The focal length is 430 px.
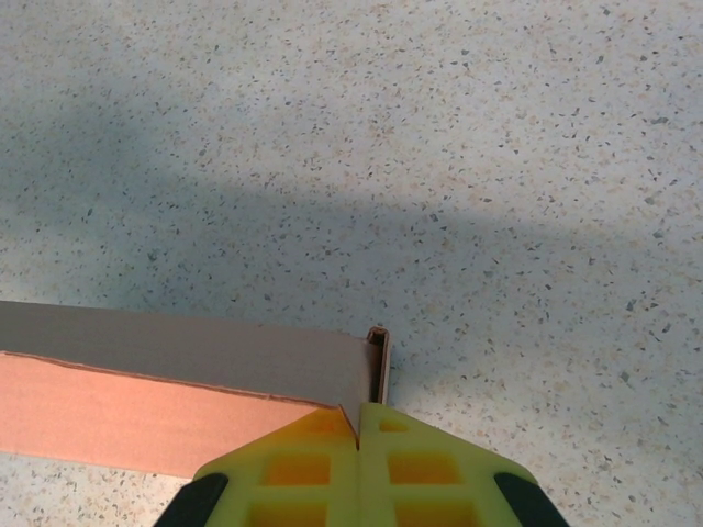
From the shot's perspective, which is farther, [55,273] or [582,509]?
[55,273]

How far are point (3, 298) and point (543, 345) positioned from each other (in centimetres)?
32.4

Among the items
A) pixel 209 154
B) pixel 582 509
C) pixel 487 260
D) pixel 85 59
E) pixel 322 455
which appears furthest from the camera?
pixel 85 59

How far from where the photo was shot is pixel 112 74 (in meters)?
0.32

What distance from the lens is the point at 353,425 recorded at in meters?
0.08

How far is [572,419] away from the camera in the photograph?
0.599 feet

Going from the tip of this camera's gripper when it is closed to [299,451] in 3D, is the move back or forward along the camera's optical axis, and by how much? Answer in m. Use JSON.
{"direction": "back", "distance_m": 0.022}

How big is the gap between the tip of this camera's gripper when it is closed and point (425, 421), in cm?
11.4

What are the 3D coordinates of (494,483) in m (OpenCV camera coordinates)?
(0.020, 0.030, 0.060)

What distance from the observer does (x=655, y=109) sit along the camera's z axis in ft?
0.70

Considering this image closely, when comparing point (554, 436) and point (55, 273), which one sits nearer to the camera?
point (554, 436)

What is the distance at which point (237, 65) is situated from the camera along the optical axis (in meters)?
0.29

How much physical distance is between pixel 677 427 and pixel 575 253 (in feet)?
0.27

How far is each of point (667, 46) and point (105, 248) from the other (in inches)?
13.35

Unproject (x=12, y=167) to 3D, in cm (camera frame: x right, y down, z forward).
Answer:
(-24.9, -7.4, 31.1)

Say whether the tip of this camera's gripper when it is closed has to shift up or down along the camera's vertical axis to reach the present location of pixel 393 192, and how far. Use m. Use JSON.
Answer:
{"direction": "up", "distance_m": 0.075}

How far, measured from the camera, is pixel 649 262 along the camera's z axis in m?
0.19

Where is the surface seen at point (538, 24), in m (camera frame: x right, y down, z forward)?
(0.106, -0.140, 0.244)

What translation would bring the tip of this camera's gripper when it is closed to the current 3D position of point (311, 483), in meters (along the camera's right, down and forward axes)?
(-0.008, 0.002, -0.020)

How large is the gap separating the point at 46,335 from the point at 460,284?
166mm

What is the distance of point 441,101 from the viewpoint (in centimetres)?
24.4

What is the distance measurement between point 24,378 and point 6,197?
0.27 m

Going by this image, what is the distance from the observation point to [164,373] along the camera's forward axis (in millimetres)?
89

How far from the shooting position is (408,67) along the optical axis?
0.26 meters

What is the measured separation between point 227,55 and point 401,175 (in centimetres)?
15.9

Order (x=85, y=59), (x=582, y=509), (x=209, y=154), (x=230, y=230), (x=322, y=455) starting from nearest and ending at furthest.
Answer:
1. (x=322, y=455)
2. (x=582, y=509)
3. (x=230, y=230)
4. (x=209, y=154)
5. (x=85, y=59)

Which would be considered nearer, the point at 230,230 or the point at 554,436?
the point at 554,436
